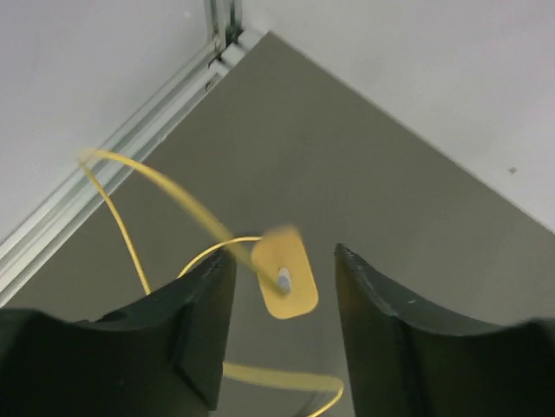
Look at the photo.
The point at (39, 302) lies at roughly 28.2cm from the camera.
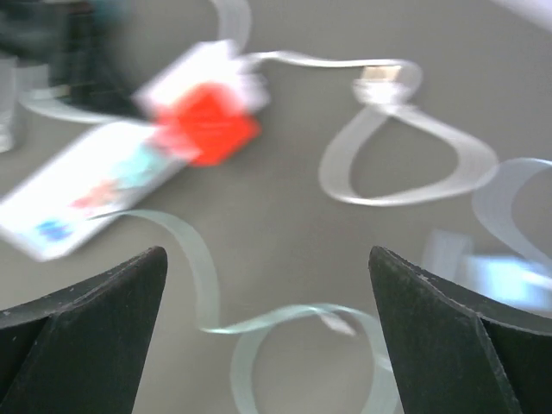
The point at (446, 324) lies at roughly 8.5cm from the camera.
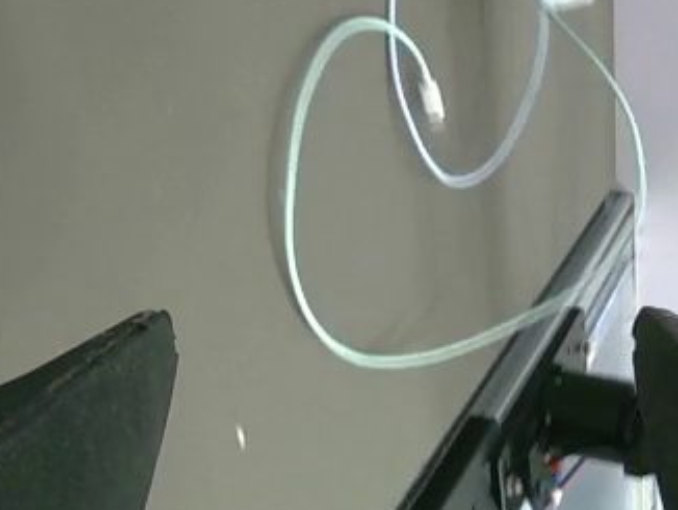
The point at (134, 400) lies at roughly 13.1cm from the camera.
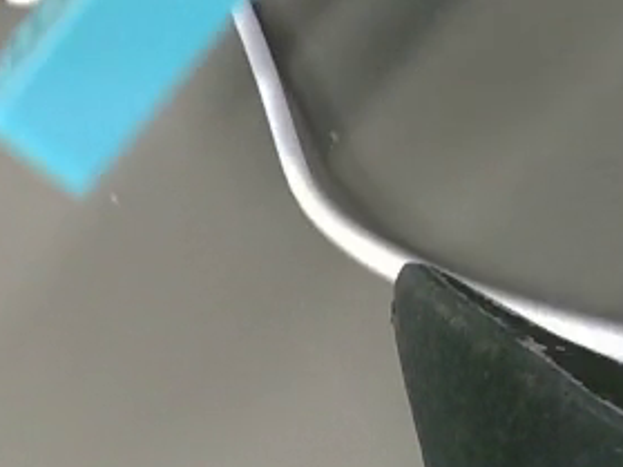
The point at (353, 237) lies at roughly 25.3cm from the camera.
